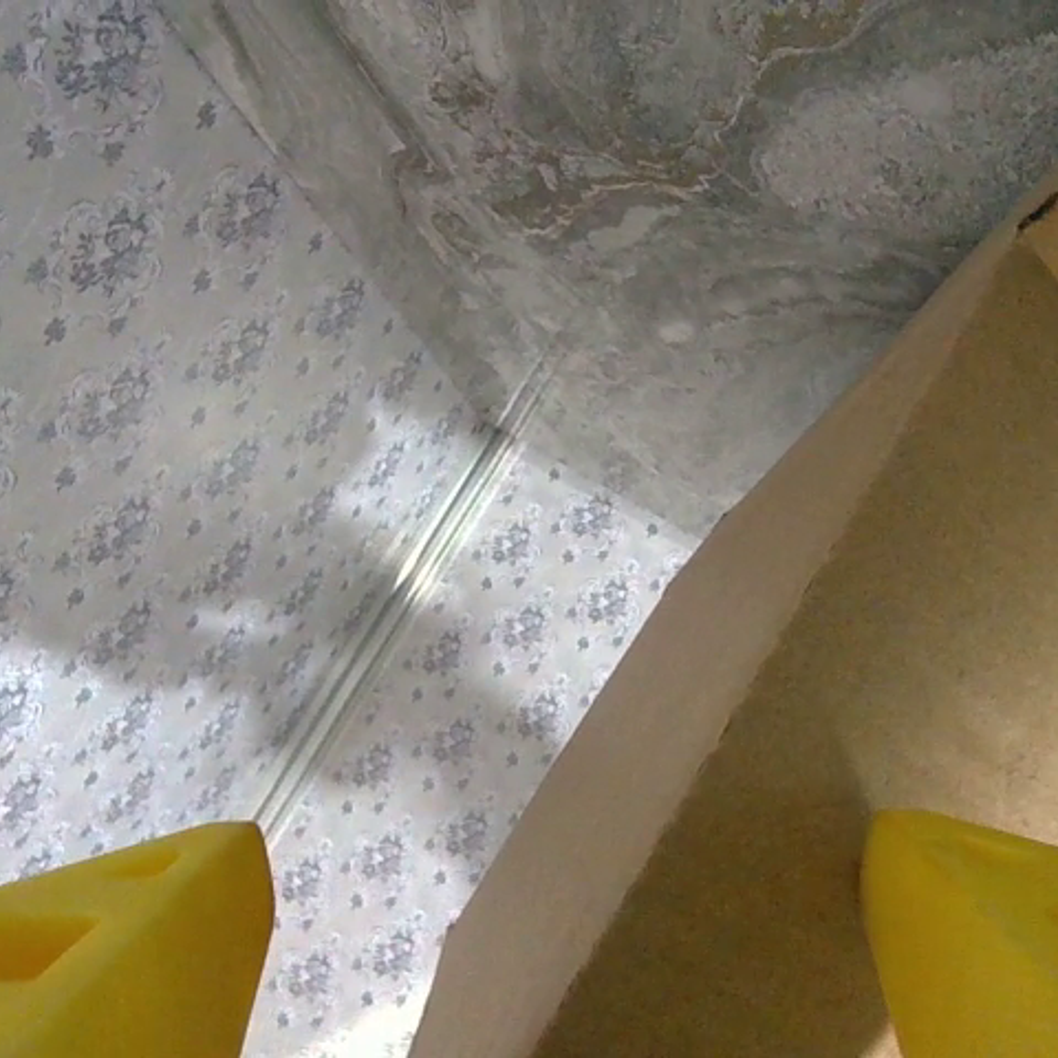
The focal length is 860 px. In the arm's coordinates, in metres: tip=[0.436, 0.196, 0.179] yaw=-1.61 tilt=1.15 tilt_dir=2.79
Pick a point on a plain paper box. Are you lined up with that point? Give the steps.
Plain paper box: at (964, 607)
Where the gripper would land if lowered vertically: above the picture
Error right in the picture ≈ 0.026 m
Error up in the picture ≈ -0.011 m
Picture right, in the arm's axes = (cos(yaw), sin(yaw)) = (cos(-1.61), sin(-1.61)) = (-0.039, -0.999)
Picture up, in the arm's axes = (-sin(yaw), cos(yaw)) = (0.999, -0.039)
Move = error right × picture right + error up × picture up = 0.026 × (-0.039, -0.999) + (-0.011) × (0.999, -0.039) = (-0.012, -0.026) m
Target = tip + move = (0.436, 0.196) + (-0.012, -0.026) = (0.424, 0.170) m
Distance to move = √((-0.012)² + (-0.026)²) = 0.029 m
Lined up (within 0.02 m)? 0.029 ≥ 0.02, so no
